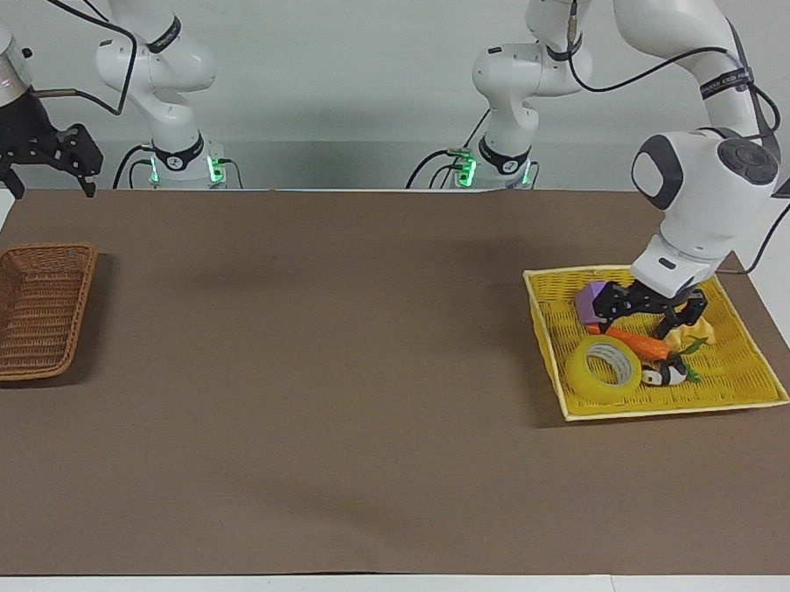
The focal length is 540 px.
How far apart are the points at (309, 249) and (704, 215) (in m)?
0.70
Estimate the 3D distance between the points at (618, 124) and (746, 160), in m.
1.41
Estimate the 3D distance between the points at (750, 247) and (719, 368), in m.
0.36
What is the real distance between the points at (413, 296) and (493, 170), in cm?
46.6
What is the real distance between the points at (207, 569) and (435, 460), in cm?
38.6
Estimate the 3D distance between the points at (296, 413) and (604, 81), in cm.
153.0
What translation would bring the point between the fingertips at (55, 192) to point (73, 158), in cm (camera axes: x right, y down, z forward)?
4.3, -3.5, -3.9
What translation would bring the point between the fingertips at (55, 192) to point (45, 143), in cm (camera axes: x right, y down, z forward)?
3.3, -4.0, -8.9
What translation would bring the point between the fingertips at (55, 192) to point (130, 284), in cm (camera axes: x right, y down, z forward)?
-4.4, 11.6, 38.2
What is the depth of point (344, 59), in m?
1.66
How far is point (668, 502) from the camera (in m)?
0.84
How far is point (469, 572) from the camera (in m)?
0.78
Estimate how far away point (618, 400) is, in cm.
92.9
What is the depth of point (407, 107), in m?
1.80
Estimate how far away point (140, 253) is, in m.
1.13
